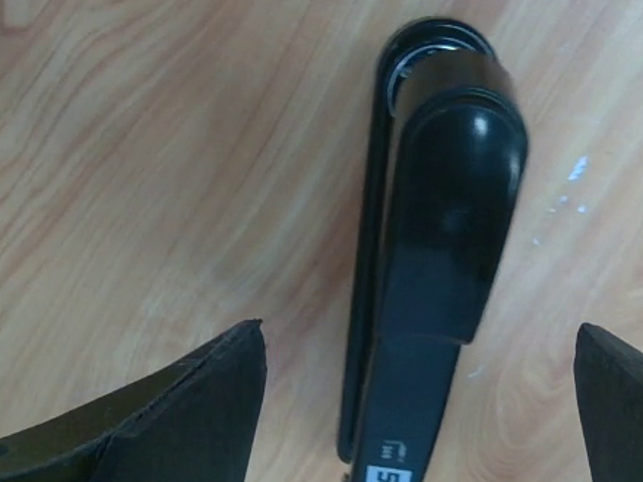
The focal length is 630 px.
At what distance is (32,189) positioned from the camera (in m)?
0.207

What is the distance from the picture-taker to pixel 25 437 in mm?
88

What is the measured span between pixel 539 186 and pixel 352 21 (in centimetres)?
7.6

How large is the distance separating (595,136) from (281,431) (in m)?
0.150

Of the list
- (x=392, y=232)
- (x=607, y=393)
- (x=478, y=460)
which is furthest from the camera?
(x=478, y=460)

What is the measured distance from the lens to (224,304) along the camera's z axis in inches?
8.52

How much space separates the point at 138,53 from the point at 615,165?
0.147m

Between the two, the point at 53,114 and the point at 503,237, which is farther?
the point at 53,114

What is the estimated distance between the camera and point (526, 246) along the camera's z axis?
0.662ft

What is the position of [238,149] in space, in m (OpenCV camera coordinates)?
(-0.024, -0.027, 0.198)

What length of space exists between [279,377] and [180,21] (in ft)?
0.388

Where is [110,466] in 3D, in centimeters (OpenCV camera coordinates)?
(-2.4, 2.7, 7.8)

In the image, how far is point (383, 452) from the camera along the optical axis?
18.3 centimetres

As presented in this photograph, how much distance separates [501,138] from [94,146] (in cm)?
12.9

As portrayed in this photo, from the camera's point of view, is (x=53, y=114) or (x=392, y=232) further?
(x=53, y=114)

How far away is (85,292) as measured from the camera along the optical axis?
8.60 inches

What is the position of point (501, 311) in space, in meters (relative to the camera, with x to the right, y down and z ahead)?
(0.062, 0.024, 0.210)

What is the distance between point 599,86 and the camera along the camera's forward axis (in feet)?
0.599

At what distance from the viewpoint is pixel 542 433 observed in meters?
0.226

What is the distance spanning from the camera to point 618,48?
0.179m

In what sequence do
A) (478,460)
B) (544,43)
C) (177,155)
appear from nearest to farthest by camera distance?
1. (544,43)
2. (177,155)
3. (478,460)

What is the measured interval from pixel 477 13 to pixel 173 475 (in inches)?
5.74
